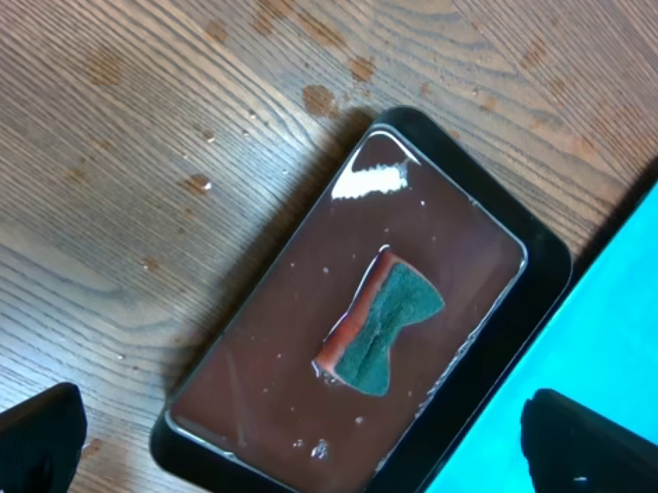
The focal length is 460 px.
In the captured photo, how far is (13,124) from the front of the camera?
25.1 cm

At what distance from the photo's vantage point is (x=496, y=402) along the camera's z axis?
381 mm

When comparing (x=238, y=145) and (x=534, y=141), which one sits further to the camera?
(x=534, y=141)

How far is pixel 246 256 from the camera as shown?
30.4cm

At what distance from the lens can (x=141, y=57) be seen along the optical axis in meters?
0.265

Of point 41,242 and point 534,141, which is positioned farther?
point 534,141

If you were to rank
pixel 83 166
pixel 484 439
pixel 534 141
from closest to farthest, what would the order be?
pixel 83 166 → pixel 534 141 → pixel 484 439

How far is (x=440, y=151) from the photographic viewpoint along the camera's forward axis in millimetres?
317

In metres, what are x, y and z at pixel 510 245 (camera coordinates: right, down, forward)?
(0.140, -0.001, 0.358)

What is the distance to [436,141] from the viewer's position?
1.015 feet

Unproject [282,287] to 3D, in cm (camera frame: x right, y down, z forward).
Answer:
(-3.2, 2.8, 31.1)

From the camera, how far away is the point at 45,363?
0.912ft

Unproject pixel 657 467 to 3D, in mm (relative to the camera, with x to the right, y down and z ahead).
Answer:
(46, 31, 65)

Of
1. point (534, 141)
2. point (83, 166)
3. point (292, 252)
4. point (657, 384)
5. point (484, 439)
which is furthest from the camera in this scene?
point (657, 384)

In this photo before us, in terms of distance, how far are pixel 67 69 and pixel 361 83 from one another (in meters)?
0.181

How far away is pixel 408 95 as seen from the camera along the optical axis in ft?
1.043

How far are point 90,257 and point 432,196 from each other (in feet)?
0.769

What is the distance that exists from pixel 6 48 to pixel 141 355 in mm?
200

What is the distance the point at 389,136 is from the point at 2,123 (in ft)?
0.780

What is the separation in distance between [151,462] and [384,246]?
0.735 ft

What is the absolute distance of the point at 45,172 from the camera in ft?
0.854

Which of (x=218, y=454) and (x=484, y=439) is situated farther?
(x=484, y=439)

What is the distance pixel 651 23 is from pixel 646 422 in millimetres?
347
